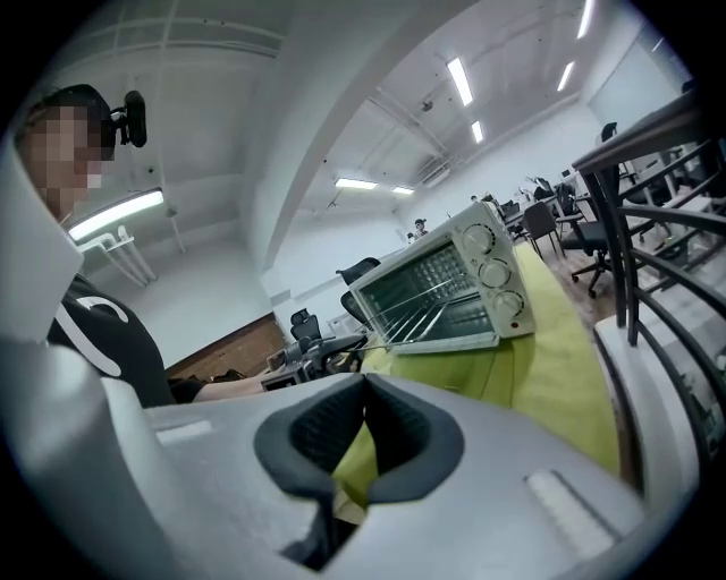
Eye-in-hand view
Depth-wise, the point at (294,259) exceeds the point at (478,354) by 3.04 m.
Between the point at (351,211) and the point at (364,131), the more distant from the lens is the point at (351,211).
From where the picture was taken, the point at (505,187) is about 3.51 m away.
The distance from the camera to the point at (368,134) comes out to 2.50 m.
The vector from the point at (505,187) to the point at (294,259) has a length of 5.80 m.
